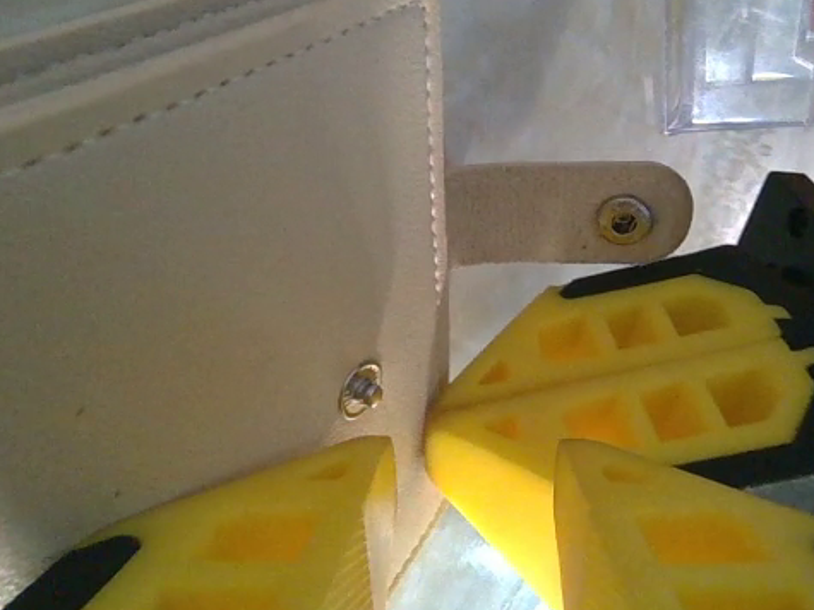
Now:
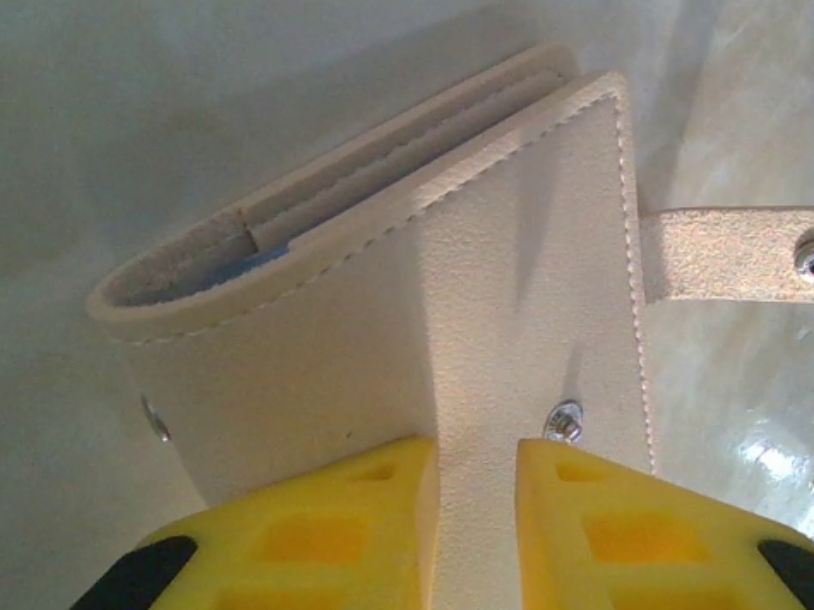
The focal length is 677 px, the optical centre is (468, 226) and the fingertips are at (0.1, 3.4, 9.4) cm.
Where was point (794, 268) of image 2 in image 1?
[597, 227]
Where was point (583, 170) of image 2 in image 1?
[384, 87]
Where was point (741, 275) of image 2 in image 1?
[545, 235]
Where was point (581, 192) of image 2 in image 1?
[381, 114]
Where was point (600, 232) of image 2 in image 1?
[396, 165]
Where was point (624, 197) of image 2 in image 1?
[430, 129]
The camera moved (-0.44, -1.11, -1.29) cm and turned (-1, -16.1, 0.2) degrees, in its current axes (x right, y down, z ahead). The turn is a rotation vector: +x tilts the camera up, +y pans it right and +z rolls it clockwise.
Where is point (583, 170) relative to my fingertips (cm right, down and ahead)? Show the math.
Same point in image 1: (384, 87)
Lens distortion: small
Without the rotation = (384, 87) rotated by (1, 16.1, -0.2) degrees = (575, 74)
Shift in y = 74 - 170 = -96 px
Pixels from centre = 74 - 226 = -152 px
Depth = (focal length * move down - pixels from centre * move ahead) / shift = (677 * (-1.11) - (-152) * (-1.29)) / (-96) = (-751.47 - 196.08) / (-96) = -947.55 / (-96) = 9.9 cm
Right of the camera = (x - centre x) * depth / focal length = (583 - 468) * 9.9 / 677 = 1.7 cm
Down from the camera = (y - centre y) * depth / focal length = (170 - 226) * 9.9 / 677 = -0.8 cm
From the fingertips = (right, down, depth) - fingertips = (1.7, -0.8, 9.9) - (0.1, 3.4, 9.4) = (1.6, -4.2, 0.5) cm
If I closed now, would that point be between the fingertips? no
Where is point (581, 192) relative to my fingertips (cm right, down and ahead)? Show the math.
Same point in image 1: (381, 114)
Lens distortion: small
Without the rotation = (381, 114) rotated by (1, 16.1, -0.2) degrees = (572, 101)
Shift in y = 101 - 192 = -91 px
Pixels from centre = 101 - 226 = -125 px
Depth = (focal length * move down - pixels from centre * move ahead) / shift = (677 * (-1.11) - (-125) * (-1.29)) / (-91) = (-751.47 - 161.25) / (-91) = -912.72 / (-91) = 10.0 cm
Right of the camera = (x - centre x) * depth / focal length = (581 - 468) * 10.0 / 677 = 1.7 cm
Down from the camera = (y - centre y) * depth / focal length = (192 - 226) * 10.0 / 677 = -0.5 cm
From the fingertips = (right, down, depth) - fingertips = (1.7, -0.5, 10.0) - (0.1, 3.4, 9.4) = (1.6, -3.9, 0.6) cm
If I closed now, would that point be between the fingertips? no
